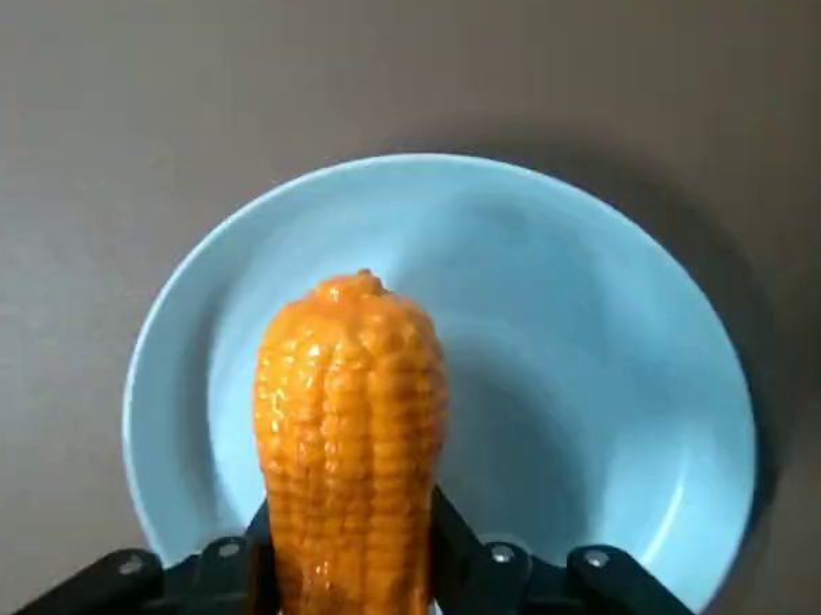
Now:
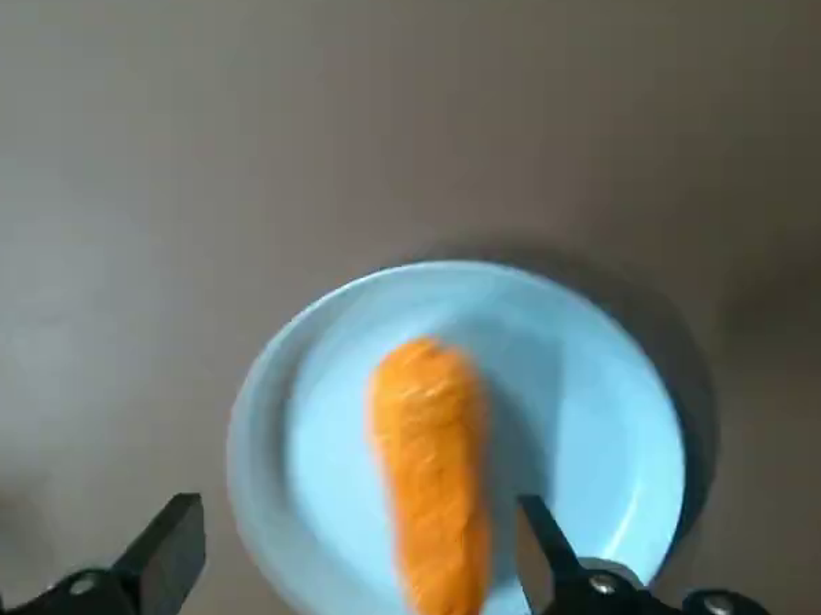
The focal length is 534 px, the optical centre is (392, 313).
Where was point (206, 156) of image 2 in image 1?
[29, 41]
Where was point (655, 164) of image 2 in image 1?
[688, 8]
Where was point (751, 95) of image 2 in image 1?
out of view
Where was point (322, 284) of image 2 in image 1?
[210, 223]
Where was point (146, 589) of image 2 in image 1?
on the gripper
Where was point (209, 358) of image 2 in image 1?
[67, 339]
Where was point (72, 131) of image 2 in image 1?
out of view
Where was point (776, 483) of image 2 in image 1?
out of view
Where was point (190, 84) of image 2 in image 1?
out of view
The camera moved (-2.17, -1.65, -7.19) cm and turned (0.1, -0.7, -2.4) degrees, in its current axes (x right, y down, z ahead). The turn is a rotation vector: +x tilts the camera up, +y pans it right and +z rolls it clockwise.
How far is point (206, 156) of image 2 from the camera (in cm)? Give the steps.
Same point in image 1: (29, 41)
Lens distortion: small
Without the rotation = (29, 41) rotated by (-0.1, 0.7, 2.4) degrees = (50, 30)
Shift in x = 50 - 206 = -156 px
Pixels from centre = 50 - 392 = -342 px
Depth = (focal length * move right - pixels from centre * move ahead) / shift = (534 * (-2.17) - (-342) * (-7.19)) / (-156) = (-1158.78 - 2458.98) / (-156) = -3617.76 / (-156) = 23.2 cm
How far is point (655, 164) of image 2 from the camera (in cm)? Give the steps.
Same point in image 1: (688, 8)
Lens distortion: small
Without the rotation = (688, 8) rotated by (-0.1, 0.7, 2.4) degrees = (709, 20)
Shift in y = 20 - 164 = -144 px
Pixels from centre = 20 - 313 = -293 px
Depth = (focal length * move down - pixels from centre * move ahead) / shift = (534 * (-1.65) - (-293) * (-7.19)) / (-144) = (-881.1 - 2106.67) / (-144) = -2987.77 / (-144) = 20.7 cm
